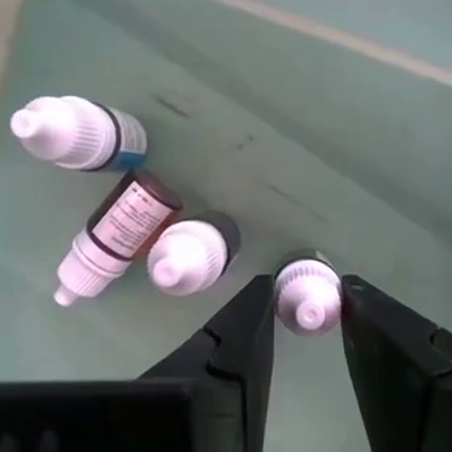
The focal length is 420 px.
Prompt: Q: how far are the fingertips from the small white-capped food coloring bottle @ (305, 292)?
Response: 0.010 m

